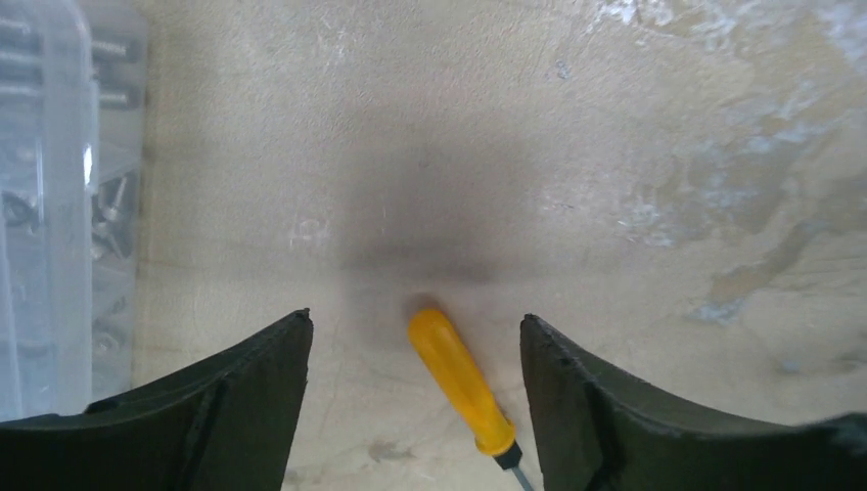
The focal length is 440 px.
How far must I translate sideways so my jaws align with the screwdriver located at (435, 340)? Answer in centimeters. right by 0.6
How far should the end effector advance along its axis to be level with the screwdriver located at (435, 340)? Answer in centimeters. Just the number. 0.7
